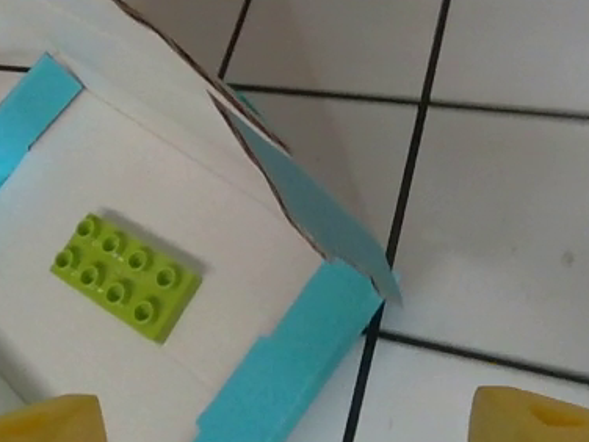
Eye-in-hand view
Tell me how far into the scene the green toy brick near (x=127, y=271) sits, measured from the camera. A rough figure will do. ~0.26 meters
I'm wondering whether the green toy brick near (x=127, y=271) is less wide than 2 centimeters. no
